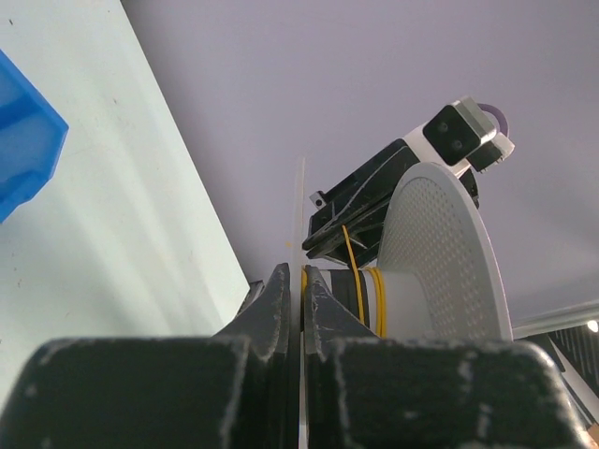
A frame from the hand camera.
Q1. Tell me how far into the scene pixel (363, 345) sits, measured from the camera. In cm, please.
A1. about 3.4 cm

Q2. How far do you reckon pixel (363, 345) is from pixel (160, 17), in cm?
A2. about 92.4 cm

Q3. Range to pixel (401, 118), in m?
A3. about 0.784 m

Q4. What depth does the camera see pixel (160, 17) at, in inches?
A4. about 30.5 in

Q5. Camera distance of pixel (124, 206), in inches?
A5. about 21.7 in

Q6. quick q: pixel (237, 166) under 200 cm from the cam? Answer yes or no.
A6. yes

